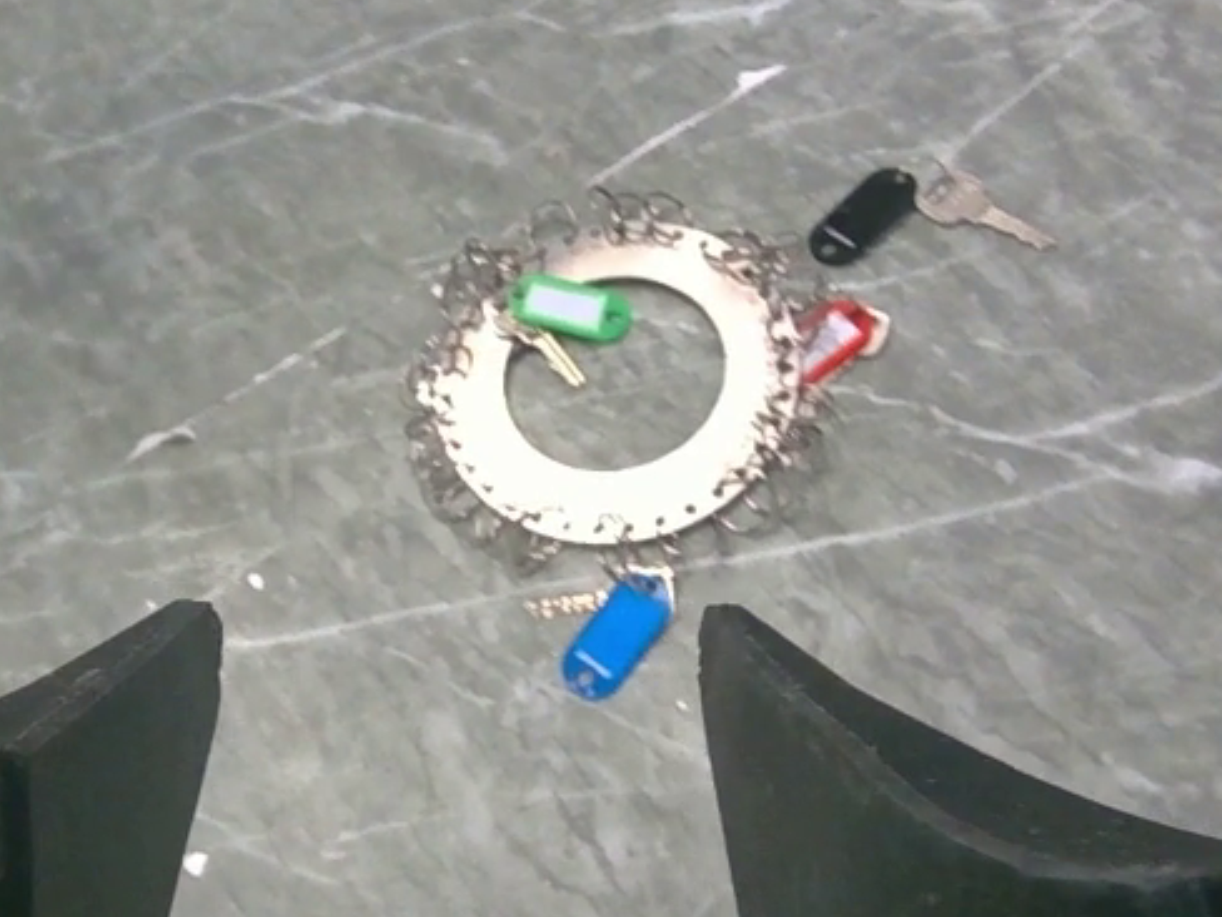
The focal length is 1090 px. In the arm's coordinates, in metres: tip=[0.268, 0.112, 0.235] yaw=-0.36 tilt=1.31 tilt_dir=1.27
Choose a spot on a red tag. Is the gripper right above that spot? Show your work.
Red tag: at (837, 326)
Spot straight below the gripper: (646, 840)
Offset right in the picture ≈ 0.083 m
Offset up in the picture ≈ 0.180 m
Picture right, in the arm's axes = (cos(yaw), sin(yaw)) = (cos(-0.36), sin(-0.36)) = (0.936, -0.352)
Picture up, in the arm's axes = (-sin(yaw), cos(yaw)) = (0.352, 0.936)
Move = offset right × picture right + offset up × picture up = 0.083 × (0.936, -0.352) + 0.180 × (0.352, 0.936) = (0.141, 0.139) m
New position = tip + move = (0.268, 0.112) + (0.141, 0.139) = (0.409, 0.251) m
Length of the move = √(0.141² + 0.139²) = 0.198 m
Lined up (within 0.02 m)? 0.198 ≥ 0.02, so no
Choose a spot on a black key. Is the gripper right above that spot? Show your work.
Black key: at (875, 206)
Spot straight below the gripper: (646, 840)
Offset right in the picture ≈ 0.103 m
Offset up in the picture ≈ 0.231 m
Picture right, in the arm's axes = (cos(yaw), sin(yaw)) = (cos(-0.36), sin(-0.36)) = (0.936, -0.352)
Picture up, in the arm's axes = (-sin(yaw), cos(yaw)) = (0.352, 0.936)
Move = offset right × picture right + offset up × picture up = 0.103 × (0.936, -0.352) + 0.231 × (0.352, 0.936) = (0.178, 0.180) m
New position = tip + move = (0.268, 0.112) + (0.178, 0.180) = (0.446, 0.292) m
Length of the move = √(0.178² + 0.180²) = 0.253 m
Lined up (within 0.02 m)? 0.253 ≥ 0.02, so no
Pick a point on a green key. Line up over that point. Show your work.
Green key: at (564, 306)
Spot straight below the gripper: (646, 840)
Offset right in the picture ≈ -0.019 m
Offset up in the picture ≈ 0.204 m
Picture right, in the arm's axes = (cos(yaw), sin(yaw)) = (cos(-0.36), sin(-0.36)) = (0.936, -0.352)
Picture up, in the arm's axes = (-sin(yaw), cos(yaw)) = (0.352, 0.936)
Move = offset right × picture right + offset up × picture up = -0.019 × (0.936, -0.352) + 0.204 × (0.352, 0.936) = (0.054, 0.198) m
New position = tip + move = (0.268, 0.112) + (0.054, 0.198) = (0.322, 0.310) m
Length of the move = √(0.054² + 0.198²) = 0.205 m
Lined up already (within 0.02 m)? 0.205 ≥ 0.02, so no
